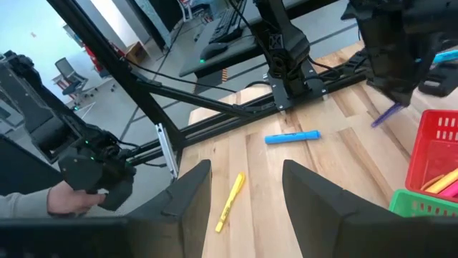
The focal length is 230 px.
Which side of the image, left or right, is nearer to the blue marker seen at (308, 135)?
=> right
Which way should a virtual pan shift the view, right or left, so that the purple marker seen at (396, 107) drifts toward the edge?
=> left
Cutting the photo along a vertical line between the blue marker seen at (308, 135) and the pink marker seen at (451, 190), which half, right or left, would the pink marker seen at (451, 190) end up in?
=> right
If depth keying removed only the more distant of the blue marker seen at (308, 135) and the pink marker seen at (451, 190), would the pink marker seen at (451, 190) disappear from the picture?
=> no
